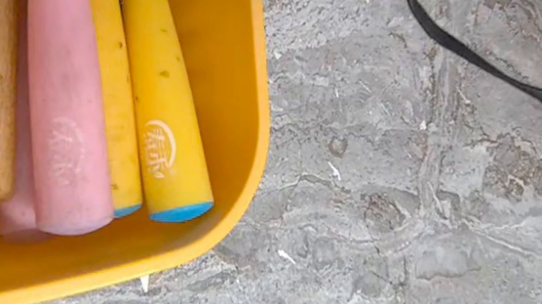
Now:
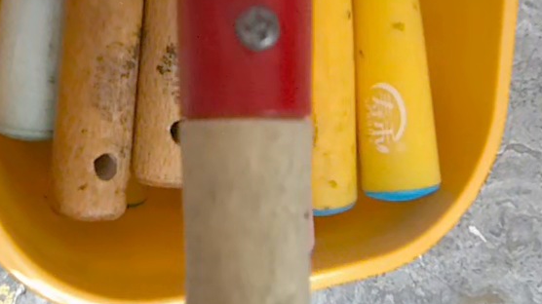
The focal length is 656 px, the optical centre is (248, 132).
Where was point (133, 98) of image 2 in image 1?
out of view
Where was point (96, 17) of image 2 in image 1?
out of view
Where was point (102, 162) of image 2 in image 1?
out of view
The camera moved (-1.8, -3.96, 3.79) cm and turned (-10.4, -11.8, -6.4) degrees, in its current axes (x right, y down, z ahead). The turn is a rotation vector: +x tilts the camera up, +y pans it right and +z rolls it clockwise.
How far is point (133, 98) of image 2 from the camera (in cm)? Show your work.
In image 1: out of view, so can't triangulate
Depth by eye ≈ 18.3 cm
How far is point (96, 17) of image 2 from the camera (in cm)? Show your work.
In image 1: out of view, so can't triangulate
Depth by eye ≈ 17.7 cm
